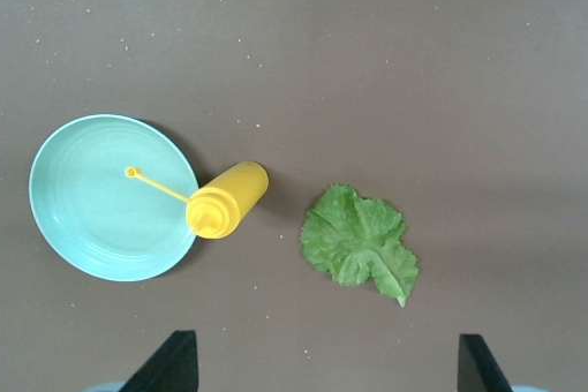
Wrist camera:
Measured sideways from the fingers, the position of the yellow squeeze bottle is 0.110 m to the left.
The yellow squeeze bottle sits 0.383 m from the camera.
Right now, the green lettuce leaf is 0.370 m from the gripper tips.
